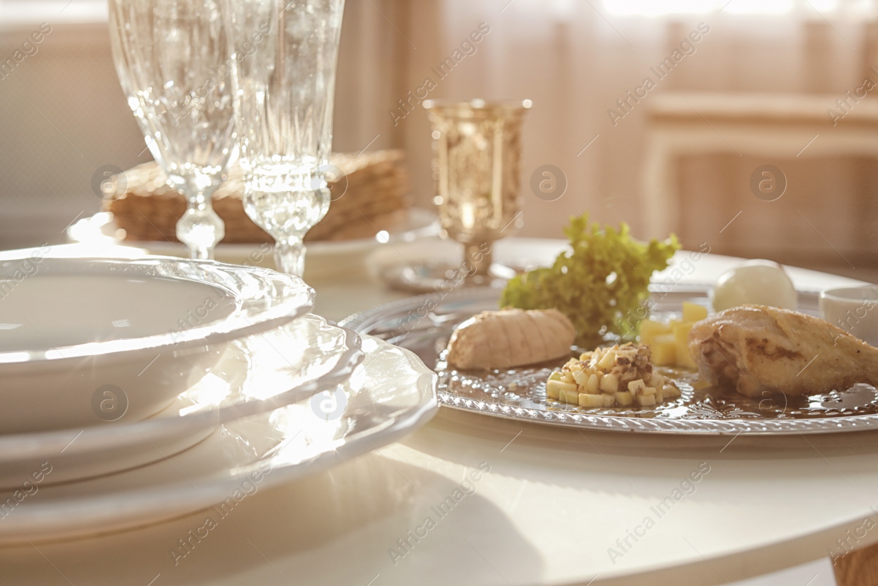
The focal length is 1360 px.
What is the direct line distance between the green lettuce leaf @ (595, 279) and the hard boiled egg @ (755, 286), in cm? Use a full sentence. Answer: The direct distance between the green lettuce leaf @ (595, 279) and the hard boiled egg @ (755, 286) works out to 10.0cm.
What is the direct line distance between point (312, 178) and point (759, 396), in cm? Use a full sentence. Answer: The direct distance between point (312, 178) and point (759, 396) works out to 28.3cm.
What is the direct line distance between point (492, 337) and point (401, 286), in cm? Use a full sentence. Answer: The direct distance between point (492, 337) and point (401, 286) works out to 25.3cm.
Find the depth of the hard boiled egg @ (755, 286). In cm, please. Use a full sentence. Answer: The distance from the camera to the hard boiled egg @ (755, 286) is 85.3cm.
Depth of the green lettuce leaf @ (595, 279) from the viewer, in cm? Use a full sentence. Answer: The green lettuce leaf @ (595, 279) lies at roughly 87.7cm from the camera.
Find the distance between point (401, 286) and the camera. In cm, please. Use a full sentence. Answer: The camera sees point (401, 286) at a depth of 100.0cm.
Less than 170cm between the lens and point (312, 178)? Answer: Yes
